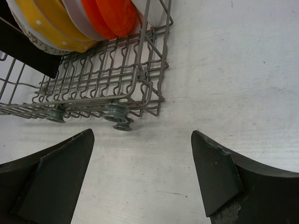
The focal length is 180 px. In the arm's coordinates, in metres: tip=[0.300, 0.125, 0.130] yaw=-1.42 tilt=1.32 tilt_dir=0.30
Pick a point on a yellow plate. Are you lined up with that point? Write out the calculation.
Yellow plate: at (46, 24)
Where the gripper would land if it went straight down: (188, 156)
Gap right in the image ≈ -0.172 m
Gap up in the image ≈ 0.202 m
Image right, in the arm's axes = (cos(yaw), sin(yaw)) = (cos(-1.42), sin(-1.42)) = (0.150, -0.989)
Image up, in the arm's axes = (-sin(yaw), cos(yaw)) = (0.989, 0.150)
Move = gap right × image right + gap up × image up = -0.172 × (0.150, -0.989) + 0.202 × (0.989, 0.150) = (0.174, 0.200) m
Goal = tip + move = (0.300, 0.125) + (0.174, 0.200) = (0.474, 0.325) m
Distance to move = √(0.174² + 0.200²) = 0.265 m
Lined up (within 0.02 m)? 0.265 ≥ 0.02, so no
